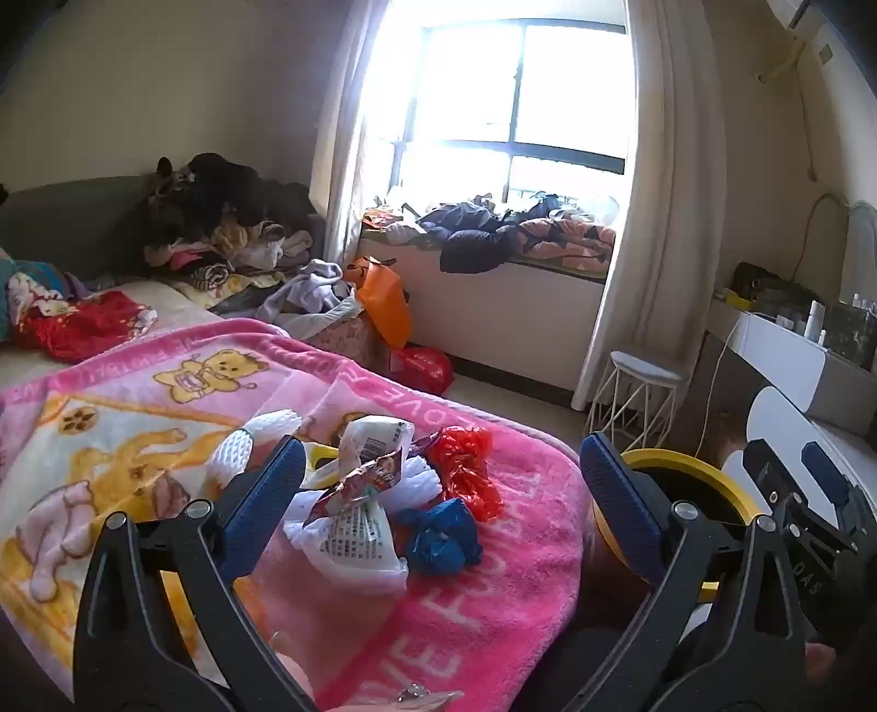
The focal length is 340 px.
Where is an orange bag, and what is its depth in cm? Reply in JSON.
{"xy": [384, 307], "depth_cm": 158.6}
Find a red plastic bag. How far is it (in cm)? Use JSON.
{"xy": [466, 466], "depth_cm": 34.3}
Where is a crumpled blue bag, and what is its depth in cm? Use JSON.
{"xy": [442, 534], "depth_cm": 26.2}
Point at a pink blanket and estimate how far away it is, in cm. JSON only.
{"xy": [450, 619], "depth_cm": 20.0}
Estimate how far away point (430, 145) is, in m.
2.250
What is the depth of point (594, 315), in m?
1.440
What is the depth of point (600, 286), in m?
1.395
